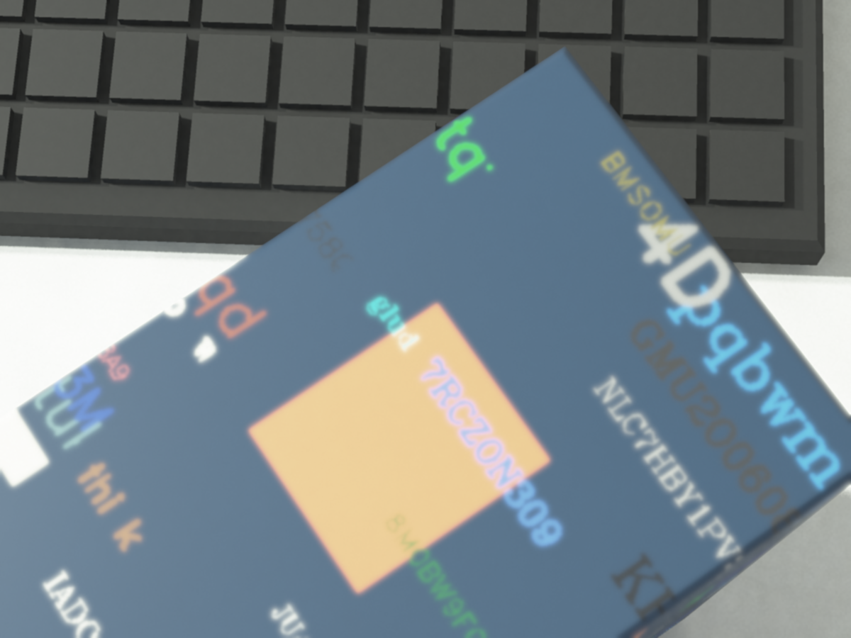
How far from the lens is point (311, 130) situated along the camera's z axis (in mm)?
374

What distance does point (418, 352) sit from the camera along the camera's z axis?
177 millimetres

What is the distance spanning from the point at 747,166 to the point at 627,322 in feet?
0.65

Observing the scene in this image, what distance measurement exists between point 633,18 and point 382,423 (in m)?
0.22

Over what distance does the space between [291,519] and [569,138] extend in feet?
0.17

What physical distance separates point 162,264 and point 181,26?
54 mm

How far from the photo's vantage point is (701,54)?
37.8 cm

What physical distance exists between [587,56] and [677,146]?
1.13 inches

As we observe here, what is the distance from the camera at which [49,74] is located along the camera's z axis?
38.0 cm

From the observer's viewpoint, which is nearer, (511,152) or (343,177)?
(511,152)

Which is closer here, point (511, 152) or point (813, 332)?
point (511, 152)

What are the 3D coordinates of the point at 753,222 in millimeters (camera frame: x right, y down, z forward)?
(71, -21, 367)

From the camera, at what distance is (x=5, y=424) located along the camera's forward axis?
0.580 feet

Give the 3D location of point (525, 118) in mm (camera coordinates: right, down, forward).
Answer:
(11, -22, 183)

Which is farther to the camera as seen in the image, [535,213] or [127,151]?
[127,151]

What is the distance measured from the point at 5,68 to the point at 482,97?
4.23 inches

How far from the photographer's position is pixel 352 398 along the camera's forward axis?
0.577 ft

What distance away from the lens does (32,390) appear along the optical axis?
0.38 m

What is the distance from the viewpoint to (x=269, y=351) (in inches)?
7.00

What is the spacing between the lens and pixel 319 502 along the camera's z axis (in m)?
0.17

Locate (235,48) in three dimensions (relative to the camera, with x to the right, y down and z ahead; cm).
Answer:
(-4.3, -6.1, 37.9)
